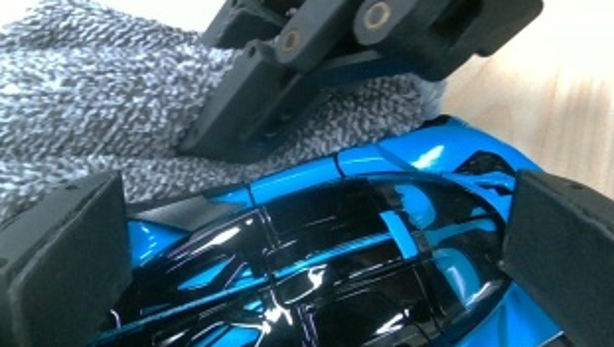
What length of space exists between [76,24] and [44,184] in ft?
0.17

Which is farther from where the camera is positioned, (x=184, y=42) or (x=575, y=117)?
(x=575, y=117)

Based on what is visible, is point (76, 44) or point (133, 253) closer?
point (133, 253)

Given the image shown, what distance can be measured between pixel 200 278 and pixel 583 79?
0.17 meters

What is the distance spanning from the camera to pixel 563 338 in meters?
0.09

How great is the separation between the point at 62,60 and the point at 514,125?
148 mm

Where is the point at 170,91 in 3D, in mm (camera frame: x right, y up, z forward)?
(-35, 21, 108)

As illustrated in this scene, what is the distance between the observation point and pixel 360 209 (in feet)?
0.33

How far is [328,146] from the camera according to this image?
0.12 m

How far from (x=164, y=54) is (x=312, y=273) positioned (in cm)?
6.9

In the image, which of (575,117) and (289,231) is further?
(575,117)

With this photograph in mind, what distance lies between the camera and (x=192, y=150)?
0.364 feet

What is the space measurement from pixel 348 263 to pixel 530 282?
3.4 centimetres

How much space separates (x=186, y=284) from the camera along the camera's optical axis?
8.7 centimetres

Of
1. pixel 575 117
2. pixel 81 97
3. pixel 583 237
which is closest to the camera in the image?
pixel 583 237

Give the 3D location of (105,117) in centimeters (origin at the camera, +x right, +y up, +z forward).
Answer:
(-4.9, 1.4, 10.1)

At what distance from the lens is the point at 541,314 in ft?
0.29

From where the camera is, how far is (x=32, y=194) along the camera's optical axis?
8.4 cm

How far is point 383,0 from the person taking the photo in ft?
0.25

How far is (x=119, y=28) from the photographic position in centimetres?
11.4

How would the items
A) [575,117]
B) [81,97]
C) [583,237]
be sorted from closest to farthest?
[583,237], [81,97], [575,117]

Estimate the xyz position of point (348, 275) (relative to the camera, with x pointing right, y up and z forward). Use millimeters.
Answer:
(8, -21, 89)
